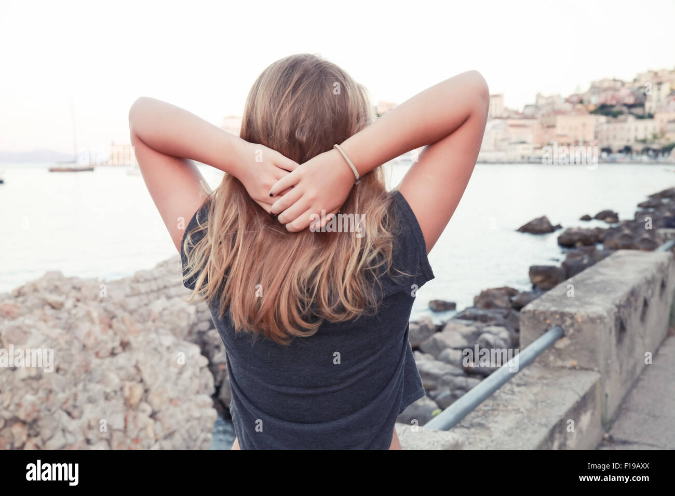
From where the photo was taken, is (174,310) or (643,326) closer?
(643,326)

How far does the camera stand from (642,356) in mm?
3629

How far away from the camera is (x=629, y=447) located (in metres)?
2.79

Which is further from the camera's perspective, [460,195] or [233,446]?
[233,446]

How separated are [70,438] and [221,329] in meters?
3.93

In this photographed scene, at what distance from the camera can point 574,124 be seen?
53.8 m

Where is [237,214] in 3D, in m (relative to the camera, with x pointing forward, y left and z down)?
(1.06, 0.20, -0.07)

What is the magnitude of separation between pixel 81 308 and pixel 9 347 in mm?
867

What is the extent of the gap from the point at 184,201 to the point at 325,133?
1.15 ft

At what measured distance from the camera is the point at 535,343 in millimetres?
2594

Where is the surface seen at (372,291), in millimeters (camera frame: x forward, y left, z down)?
(994, -65, 80)

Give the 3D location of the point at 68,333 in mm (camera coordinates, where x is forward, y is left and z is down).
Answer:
(4738, 2362, 754)

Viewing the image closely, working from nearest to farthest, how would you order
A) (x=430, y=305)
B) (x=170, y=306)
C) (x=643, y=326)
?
(x=643, y=326), (x=170, y=306), (x=430, y=305)

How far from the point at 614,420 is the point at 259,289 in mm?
2785

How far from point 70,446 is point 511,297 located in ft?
37.6

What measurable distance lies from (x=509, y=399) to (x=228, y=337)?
1.70m

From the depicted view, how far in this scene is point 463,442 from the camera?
77.9 inches

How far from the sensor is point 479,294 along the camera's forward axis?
47.6 ft

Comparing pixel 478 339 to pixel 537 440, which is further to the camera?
pixel 478 339

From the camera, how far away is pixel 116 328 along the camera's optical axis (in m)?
5.11

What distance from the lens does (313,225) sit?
3.23 ft

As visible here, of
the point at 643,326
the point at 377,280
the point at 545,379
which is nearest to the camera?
the point at 377,280

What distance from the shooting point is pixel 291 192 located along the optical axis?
0.96 m
